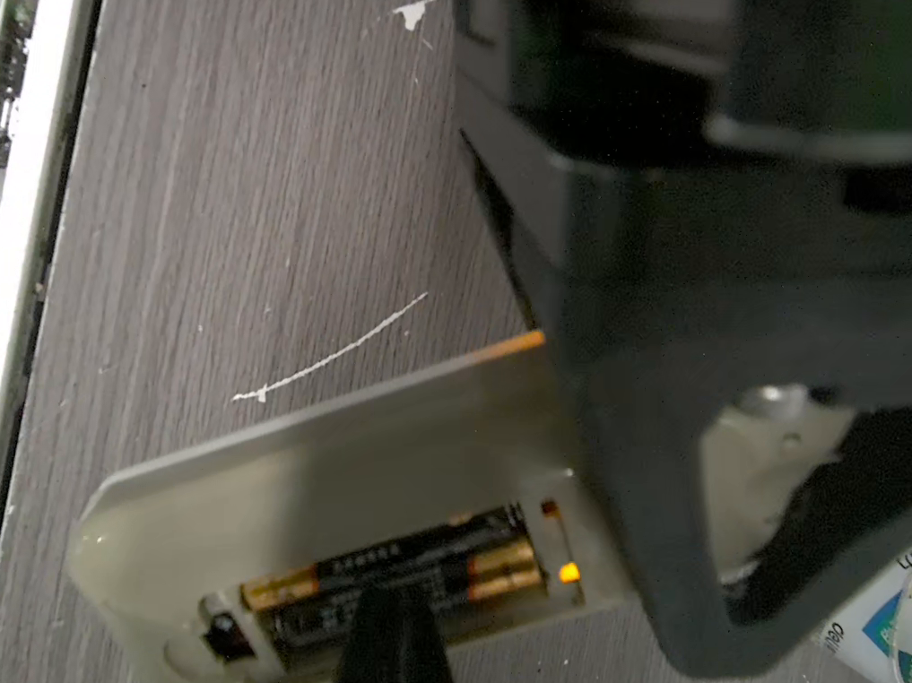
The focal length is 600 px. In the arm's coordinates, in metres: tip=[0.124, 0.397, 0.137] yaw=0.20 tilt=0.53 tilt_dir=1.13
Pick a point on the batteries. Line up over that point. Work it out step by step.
Batteries: pixel (409, 564)
Where the gripper would land: (376, 604)
Offset right in the picture ~ 0.004 m
Offset up in the picture ~ 0.009 m
Picture right, in the arm's axes = (cos(yaw), sin(yaw)) = (cos(0.20), sin(0.20)) = (0.980, 0.199)
Picture up, in the arm's axes = (-sin(yaw), cos(yaw)) = (-0.199, 0.980)
Move = offset right * picture right + offset up * picture up = 0.004 * (0.980, 0.199) + 0.009 * (-0.199, 0.980) = (0.002, 0.010) m
New position = tip + move = (0.124, 0.397) + (0.002, 0.010) = (0.126, 0.407) m
Distance to move = sqrt(0.002**2 + 0.010**2) = 0.010 m
Lined up before moving (within 0.02 m)? 0.010 < 0.02, so yes
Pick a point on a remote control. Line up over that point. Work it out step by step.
Remote control: pixel (317, 485)
Where the gripper would land: (376, 604)
Offset right in the picture ~ -0.011 m
Offset up in the picture ~ 0.023 m
Picture right, in the arm's axes = (cos(yaw), sin(yaw)) = (cos(0.20), sin(0.20)) = (0.980, 0.199)
Picture up, in the arm's axes = (-sin(yaw), cos(yaw)) = (-0.199, 0.980)
Move = offset right * picture right + offset up * picture up = -0.011 * (0.980, 0.199) + 0.023 * (-0.199, 0.980) = (-0.015, 0.020) m
New position = tip + move = (0.124, 0.397) + (-0.015, 0.020) = (0.109, 0.417) m
Distance to move = sqrt((-0.015)**2 + 0.020**2) = 0.025 m
Lined up before moving (within 0.02 m)? 0.025 >= 0.02, so no
